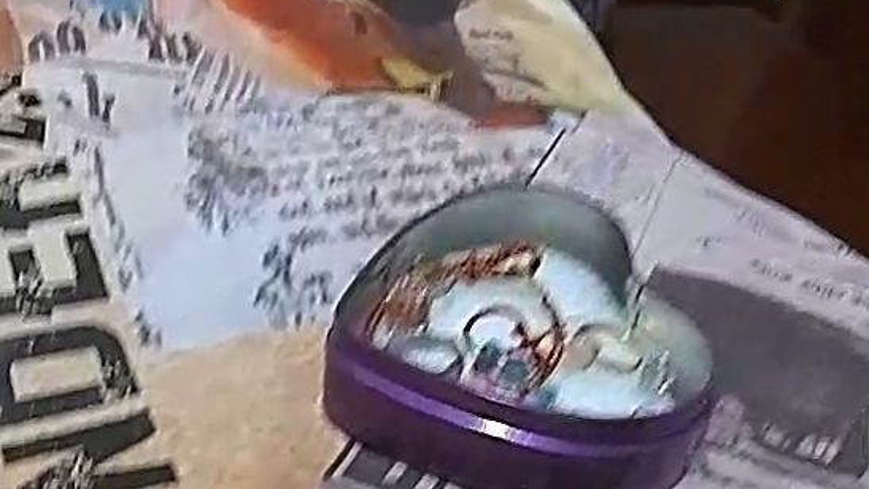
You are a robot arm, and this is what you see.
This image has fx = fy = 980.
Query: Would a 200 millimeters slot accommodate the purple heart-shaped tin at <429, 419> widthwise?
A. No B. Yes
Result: B
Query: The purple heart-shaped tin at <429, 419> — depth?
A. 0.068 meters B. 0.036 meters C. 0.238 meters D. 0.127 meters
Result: C
